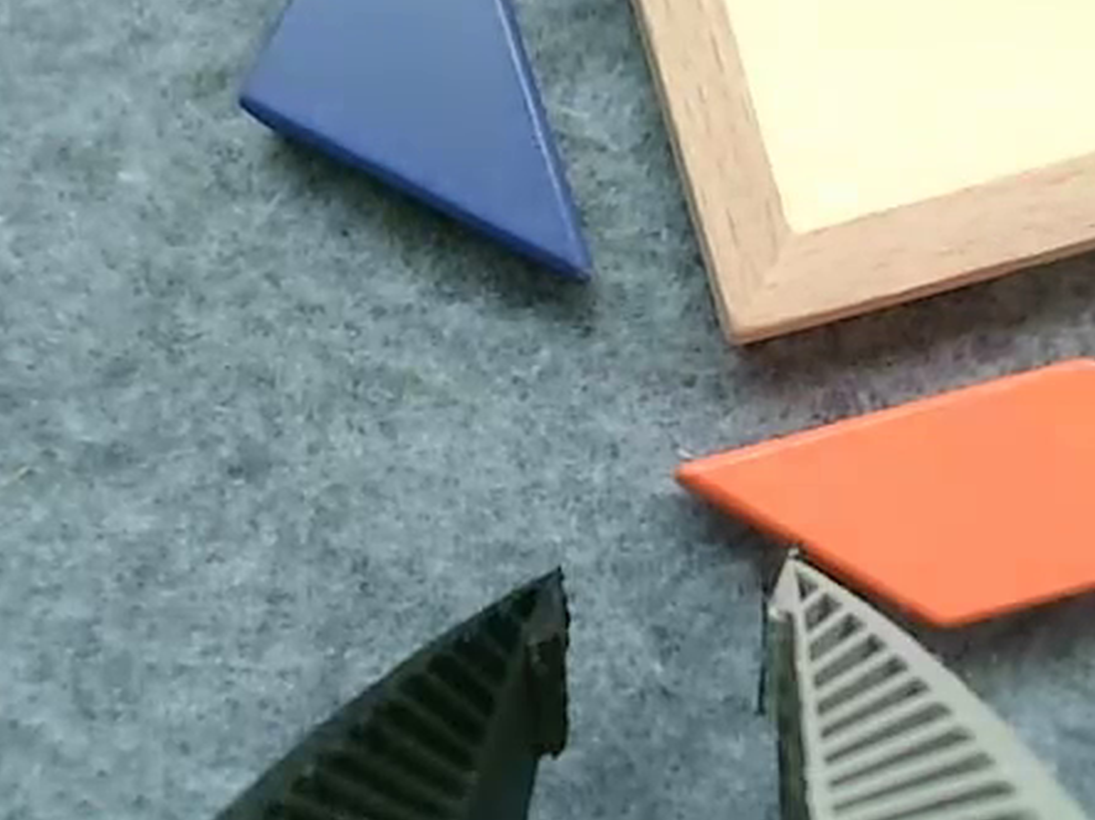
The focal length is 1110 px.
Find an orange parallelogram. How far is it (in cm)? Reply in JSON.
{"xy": [985, 500], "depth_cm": 12.3}
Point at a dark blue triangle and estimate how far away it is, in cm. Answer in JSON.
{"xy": [391, 62], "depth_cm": 13.0}
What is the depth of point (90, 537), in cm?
13.7
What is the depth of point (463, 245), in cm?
13.7
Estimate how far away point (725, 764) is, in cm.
13.2
